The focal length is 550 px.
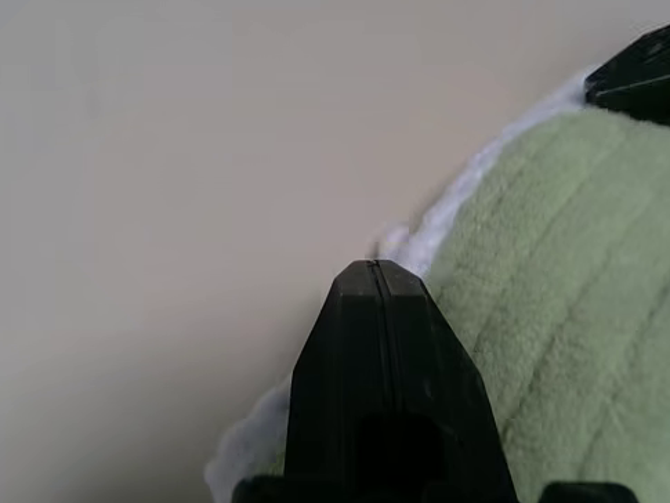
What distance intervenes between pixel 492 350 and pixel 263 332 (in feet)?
0.201

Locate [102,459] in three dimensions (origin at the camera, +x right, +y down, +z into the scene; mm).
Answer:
(-53, 47, 124)

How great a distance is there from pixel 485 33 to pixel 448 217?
0.137m

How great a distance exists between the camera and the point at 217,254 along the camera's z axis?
0.158 meters

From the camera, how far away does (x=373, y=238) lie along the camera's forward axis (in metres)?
0.163

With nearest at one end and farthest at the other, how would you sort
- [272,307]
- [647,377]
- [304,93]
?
[647,377]
[272,307]
[304,93]

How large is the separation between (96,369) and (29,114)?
11.2 cm

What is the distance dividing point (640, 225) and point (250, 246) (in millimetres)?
102

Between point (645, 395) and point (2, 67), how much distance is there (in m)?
0.242

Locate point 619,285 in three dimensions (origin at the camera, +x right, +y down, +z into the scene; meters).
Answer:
(0.060, 0.007, 0.118)

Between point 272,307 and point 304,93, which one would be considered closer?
point 272,307

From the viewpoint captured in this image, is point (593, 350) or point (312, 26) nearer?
point (593, 350)

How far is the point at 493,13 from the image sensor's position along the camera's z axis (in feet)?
0.790

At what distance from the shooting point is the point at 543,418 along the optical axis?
98 mm

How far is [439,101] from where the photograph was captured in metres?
0.202

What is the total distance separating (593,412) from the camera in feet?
0.323

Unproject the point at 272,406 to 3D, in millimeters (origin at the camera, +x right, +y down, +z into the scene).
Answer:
(-15, 37, 130)

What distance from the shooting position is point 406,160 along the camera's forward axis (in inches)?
7.18

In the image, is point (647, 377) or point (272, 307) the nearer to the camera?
point (647, 377)

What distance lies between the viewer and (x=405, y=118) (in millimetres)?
196

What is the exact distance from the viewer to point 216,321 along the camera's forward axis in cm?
14.5

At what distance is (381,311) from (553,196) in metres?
0.065

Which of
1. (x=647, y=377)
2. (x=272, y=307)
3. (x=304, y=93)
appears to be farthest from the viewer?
(x=304, y=93)
